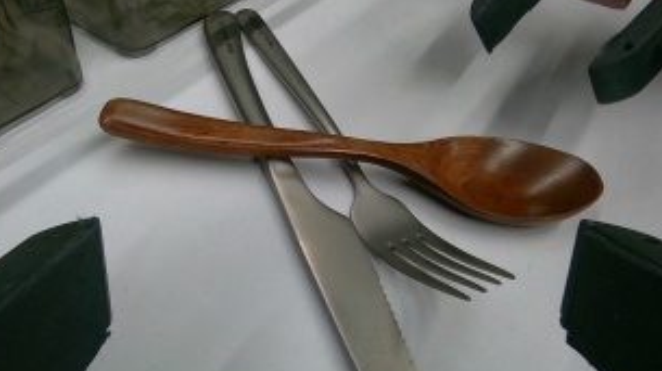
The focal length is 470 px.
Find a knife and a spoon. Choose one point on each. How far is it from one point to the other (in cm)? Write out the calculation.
Knife: at (339, 263), depth ~ 15.3 cm
Spoon: at (517, 183), depth ~ 17.3 cm
Offset across the image ~ 7.3 cm
Depth offset = 17.3 - 15.3 = 2.0 cm
Distance = sqrt(offset across the image**2 + depth offset**2) = sqrt(7.3**2 + 2.0**2) = 7.6 cm
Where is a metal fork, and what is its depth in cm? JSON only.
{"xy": [402, 241], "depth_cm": 16.1}
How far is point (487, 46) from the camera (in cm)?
20.6
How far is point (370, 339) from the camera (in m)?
0.137
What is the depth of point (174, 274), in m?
0.150
